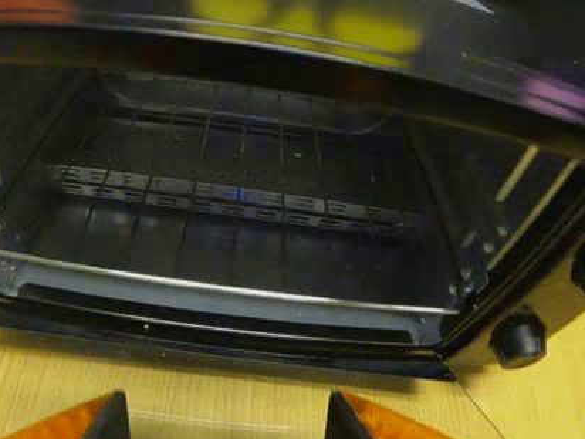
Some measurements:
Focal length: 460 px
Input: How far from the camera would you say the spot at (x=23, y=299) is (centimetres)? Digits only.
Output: 19.2
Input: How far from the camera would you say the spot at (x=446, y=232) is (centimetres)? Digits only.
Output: 22.8
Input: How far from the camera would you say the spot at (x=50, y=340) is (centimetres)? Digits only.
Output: 20.8
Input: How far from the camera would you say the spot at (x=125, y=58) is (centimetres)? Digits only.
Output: 10.7
